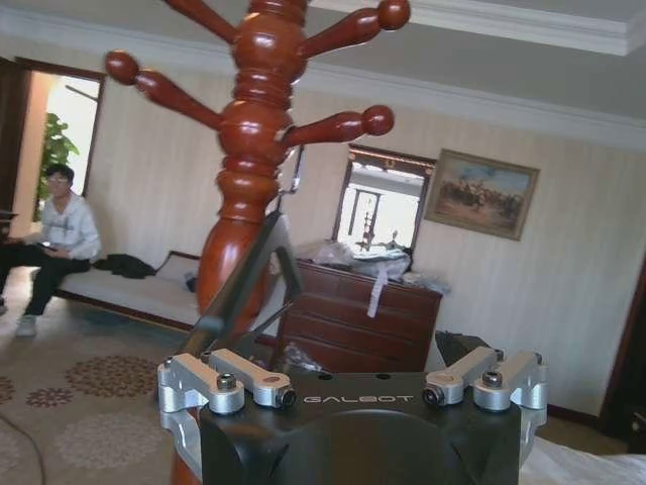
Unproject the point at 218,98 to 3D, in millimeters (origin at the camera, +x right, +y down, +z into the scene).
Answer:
(-966, -1346, 3581)

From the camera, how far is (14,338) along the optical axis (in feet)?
8.835

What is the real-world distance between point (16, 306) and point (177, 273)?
1.271m

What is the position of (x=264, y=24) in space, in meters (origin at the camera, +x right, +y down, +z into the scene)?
(-0.063, -0.233, 0.414)

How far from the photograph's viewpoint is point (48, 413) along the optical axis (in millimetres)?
2012

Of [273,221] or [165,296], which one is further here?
[165,296]

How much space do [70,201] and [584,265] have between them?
13.724ft

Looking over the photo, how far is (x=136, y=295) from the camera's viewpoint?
2.998 meters

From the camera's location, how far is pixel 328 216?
3.506 metres

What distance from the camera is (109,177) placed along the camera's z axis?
3.759 meters

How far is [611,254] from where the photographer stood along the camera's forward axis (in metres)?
3.266

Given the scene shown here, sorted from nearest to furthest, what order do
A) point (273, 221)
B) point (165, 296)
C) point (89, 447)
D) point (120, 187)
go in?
point (273, 221), point (89, 447), point (165, 296), point (120, 187)

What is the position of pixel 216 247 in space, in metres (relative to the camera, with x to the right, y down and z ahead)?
(-0.120, -0.001, 0.438)

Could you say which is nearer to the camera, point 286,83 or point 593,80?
point 286,83

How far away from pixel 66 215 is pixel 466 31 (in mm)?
3129

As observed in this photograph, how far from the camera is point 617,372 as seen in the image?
322.1 centimetres

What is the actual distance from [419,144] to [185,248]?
2.309 metres

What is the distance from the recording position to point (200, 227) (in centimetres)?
367.7

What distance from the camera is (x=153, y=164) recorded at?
3.697 metres

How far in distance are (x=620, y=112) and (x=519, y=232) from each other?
116.9 cm

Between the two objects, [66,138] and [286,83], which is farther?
[66,138]

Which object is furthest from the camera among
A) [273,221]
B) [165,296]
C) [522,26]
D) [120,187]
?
[120,187]

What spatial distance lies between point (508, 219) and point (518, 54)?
1.334 meters
